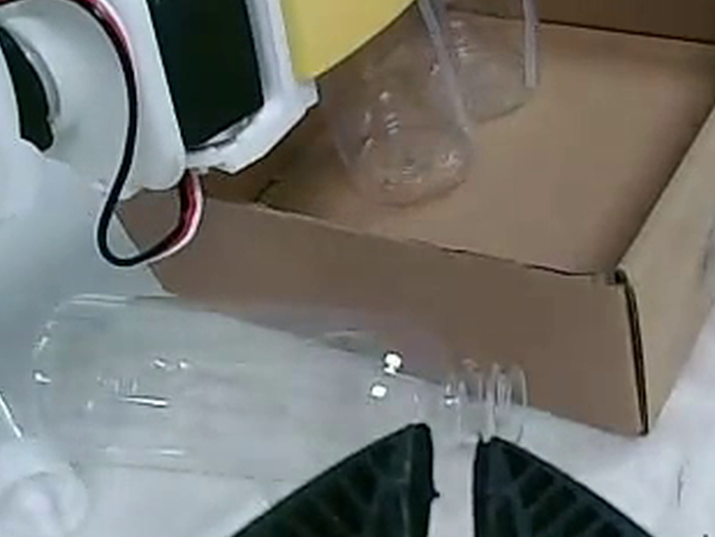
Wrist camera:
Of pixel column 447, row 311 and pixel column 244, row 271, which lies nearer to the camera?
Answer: pixel column 447, row 311
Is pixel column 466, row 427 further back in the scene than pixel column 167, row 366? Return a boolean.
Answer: false
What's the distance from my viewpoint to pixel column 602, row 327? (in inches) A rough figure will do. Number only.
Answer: 9
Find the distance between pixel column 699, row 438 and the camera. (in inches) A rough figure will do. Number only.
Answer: 9
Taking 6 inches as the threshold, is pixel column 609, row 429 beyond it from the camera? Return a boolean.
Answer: true
